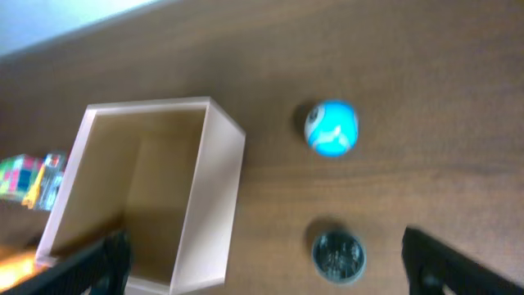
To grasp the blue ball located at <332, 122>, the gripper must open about 2.2 inches.
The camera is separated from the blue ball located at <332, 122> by 11.0 inches.
